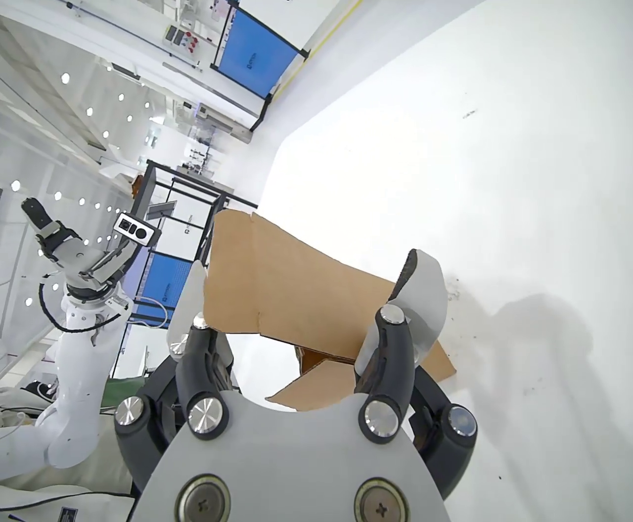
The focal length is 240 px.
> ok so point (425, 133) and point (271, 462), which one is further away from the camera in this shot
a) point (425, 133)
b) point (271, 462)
a
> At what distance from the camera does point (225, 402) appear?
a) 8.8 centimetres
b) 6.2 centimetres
b
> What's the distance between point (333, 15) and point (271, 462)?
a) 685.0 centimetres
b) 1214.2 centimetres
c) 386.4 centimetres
c
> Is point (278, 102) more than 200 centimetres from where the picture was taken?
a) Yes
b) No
a
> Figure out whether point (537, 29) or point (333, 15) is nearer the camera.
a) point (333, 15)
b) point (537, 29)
b
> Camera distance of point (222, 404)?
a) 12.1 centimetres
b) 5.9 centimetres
b
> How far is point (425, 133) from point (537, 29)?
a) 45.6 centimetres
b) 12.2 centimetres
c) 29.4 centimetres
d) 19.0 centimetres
b
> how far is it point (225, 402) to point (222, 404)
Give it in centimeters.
0.3 centimetres
